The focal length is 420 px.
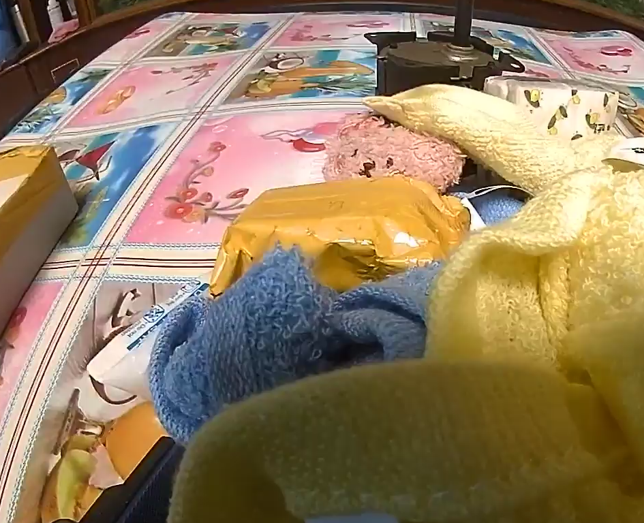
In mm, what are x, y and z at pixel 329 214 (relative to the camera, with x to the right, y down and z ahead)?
(2, -14, 129)

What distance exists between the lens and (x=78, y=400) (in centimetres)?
12.5

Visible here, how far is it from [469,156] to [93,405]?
0.162 meters

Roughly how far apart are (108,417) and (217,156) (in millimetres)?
151

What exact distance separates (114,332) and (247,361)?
100mm

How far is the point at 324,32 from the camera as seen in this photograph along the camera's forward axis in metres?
0.405

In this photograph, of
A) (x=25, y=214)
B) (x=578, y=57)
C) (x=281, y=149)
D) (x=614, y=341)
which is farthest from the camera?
(x=578, y=57)

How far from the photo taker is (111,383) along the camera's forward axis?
11.0 cm

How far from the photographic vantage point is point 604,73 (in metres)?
0.329

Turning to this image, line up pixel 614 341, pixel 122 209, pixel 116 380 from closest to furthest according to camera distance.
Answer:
pixel 614 341, pixel 116 380, pixel 122 209

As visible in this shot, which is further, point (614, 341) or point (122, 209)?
point (122, 209)

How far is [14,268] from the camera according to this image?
0.530 feet

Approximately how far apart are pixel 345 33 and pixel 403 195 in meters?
0.338

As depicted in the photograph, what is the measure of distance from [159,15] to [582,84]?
128.7 cm

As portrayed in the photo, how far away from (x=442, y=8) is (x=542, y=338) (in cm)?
56.3

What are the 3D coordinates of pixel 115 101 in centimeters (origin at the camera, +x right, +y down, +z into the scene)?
(-18.3, -14.7, 32.2)

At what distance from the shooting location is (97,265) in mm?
172

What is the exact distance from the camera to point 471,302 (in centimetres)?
6.6

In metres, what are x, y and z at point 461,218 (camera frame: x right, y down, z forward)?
(0.048, -0.016, 0.143)

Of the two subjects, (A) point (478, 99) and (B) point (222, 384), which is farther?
(A) point (478, 99)

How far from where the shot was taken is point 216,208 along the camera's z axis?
0.189 meters

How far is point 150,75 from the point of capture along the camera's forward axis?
0.355 m

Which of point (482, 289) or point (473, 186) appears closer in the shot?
point (482, 289)
